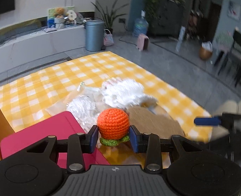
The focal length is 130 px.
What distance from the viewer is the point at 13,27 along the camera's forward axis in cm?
107.2

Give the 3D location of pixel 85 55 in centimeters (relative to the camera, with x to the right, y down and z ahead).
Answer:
(-43.5, -52.5, 153.8)

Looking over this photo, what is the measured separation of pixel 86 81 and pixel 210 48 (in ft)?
8.436

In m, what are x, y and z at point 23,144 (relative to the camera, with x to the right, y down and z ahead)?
(-0.114, 0.055, 0.117)

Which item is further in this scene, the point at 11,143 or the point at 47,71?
the point at 47,71

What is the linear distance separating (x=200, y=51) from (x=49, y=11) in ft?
8.825

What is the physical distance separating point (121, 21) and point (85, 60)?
6.892ft

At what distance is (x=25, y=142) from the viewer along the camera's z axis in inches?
4.71

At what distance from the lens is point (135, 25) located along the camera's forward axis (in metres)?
2.391

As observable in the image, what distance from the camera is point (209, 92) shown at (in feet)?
4.321

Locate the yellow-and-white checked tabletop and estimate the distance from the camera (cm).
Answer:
(61, 77), 42.5 cm

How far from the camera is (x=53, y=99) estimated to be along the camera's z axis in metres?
0.339

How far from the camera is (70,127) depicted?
0.150 metres

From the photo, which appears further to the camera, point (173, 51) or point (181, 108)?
point (173, 51)

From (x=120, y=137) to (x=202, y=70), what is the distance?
7.023 ft

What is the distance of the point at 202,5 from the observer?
146.40 inches

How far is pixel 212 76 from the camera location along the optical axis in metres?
1.723

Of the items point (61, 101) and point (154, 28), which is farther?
point (154, 28)
